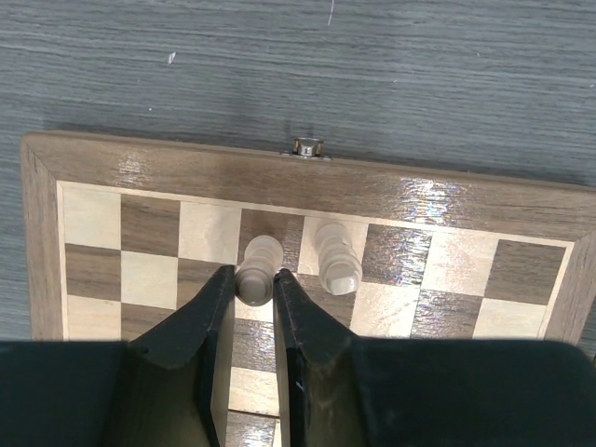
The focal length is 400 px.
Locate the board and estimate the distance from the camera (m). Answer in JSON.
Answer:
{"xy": [149, 173], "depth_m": 0.191}

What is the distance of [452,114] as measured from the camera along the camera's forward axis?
20.7 cm

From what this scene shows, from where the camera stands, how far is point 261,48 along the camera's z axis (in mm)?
199

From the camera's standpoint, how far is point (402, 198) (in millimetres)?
193

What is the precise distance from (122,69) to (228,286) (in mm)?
147

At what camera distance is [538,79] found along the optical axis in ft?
0.665

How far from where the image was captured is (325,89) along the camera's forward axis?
20.4 cm

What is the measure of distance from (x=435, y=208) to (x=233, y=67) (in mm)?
120

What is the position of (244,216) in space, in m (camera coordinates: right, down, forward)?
(-0.027, -0.003, 0.196)

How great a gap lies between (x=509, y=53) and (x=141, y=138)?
0.185 m

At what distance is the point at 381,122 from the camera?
208 mm

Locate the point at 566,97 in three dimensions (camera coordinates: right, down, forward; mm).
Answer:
(128, -60, 205)

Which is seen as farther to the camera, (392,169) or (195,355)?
(392,169)

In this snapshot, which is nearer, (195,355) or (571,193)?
(195,355)

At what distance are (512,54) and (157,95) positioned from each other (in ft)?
0.573

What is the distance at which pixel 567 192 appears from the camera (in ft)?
0.630

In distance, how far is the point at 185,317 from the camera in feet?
0.301
